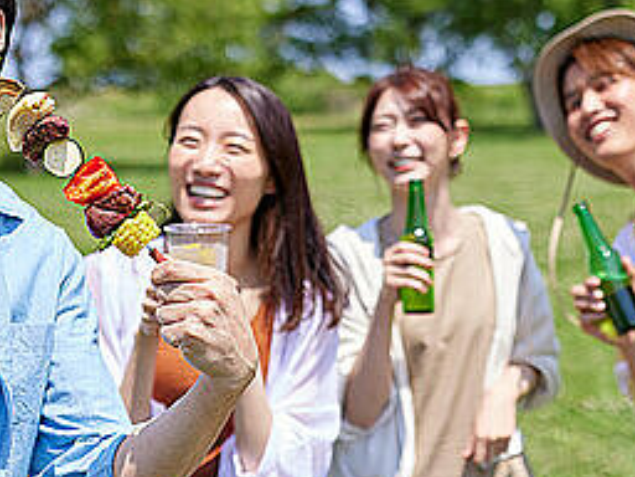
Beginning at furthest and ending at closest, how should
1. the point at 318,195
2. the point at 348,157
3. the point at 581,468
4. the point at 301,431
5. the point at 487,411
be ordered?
the point at 348,157 > the point at 318,195 > the point at 581,468 > the point at 487,411 > the point at 301,431

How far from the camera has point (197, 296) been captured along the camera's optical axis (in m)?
2.11

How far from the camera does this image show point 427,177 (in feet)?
13.2

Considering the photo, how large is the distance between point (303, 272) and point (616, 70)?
3.87 feet

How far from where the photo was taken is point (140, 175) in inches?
616

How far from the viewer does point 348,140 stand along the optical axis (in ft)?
89.8

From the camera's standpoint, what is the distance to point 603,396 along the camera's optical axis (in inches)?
418

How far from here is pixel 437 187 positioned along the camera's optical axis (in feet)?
13.3

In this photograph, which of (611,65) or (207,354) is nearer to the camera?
(207,354)

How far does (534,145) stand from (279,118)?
31.8m

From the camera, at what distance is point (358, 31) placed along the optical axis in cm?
5161

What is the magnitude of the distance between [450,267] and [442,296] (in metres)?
0.11

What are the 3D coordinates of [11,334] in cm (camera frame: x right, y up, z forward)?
(-58, -18, 229)

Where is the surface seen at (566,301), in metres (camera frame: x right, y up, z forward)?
(2.85, -0.72, 13.47)

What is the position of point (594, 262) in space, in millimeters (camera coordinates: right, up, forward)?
(944, -81, 4016)

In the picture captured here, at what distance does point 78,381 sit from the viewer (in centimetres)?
242

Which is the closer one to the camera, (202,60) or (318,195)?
(318,195)

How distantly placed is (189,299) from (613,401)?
8.94m

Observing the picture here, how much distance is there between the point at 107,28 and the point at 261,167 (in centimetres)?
2533

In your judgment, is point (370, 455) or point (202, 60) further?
point (202, 60)

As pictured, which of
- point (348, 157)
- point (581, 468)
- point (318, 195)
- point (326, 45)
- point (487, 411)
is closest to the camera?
point (487, 411)

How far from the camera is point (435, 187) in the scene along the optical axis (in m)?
4.05

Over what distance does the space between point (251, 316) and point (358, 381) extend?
2.01 ft
